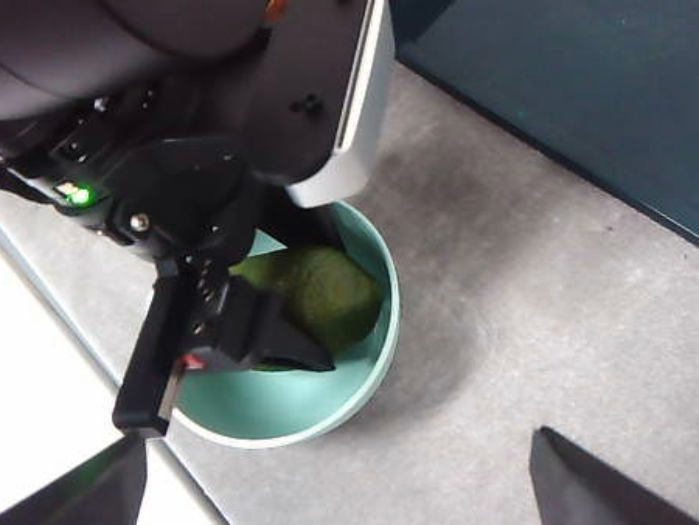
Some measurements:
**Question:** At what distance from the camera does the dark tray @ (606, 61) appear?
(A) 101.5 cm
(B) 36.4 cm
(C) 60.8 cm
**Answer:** (B)

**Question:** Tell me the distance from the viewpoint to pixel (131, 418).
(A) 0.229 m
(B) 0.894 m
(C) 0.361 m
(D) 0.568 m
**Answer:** (A)

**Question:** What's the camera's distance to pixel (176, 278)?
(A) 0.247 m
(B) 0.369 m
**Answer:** (A)

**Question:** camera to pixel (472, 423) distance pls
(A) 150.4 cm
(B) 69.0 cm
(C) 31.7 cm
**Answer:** (C)

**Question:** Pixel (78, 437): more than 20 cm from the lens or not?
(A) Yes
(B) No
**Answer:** (A)

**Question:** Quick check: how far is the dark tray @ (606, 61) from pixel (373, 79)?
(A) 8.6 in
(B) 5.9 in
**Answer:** (A)

